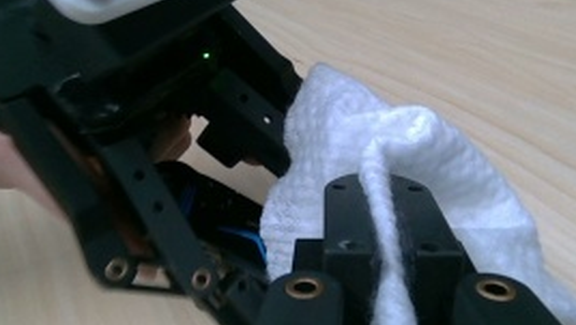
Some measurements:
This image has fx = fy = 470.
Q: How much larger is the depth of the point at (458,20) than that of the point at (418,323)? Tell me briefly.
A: The range offset of the point at (458,20) beyond the point at (418,323) is 242 millimetres.
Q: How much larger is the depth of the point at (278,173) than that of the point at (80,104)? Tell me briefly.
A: The range offset of the point at (278,173) beyond the point at (80,104) is 42 millimetres.
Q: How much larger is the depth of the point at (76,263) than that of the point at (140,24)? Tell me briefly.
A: The range offset of the point at (76,263) beyond the point at (140,24) is 142 millimetres.
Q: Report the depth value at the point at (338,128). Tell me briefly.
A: In camera coordinates, the point at (338,128) has a depth of 130 millimetres.
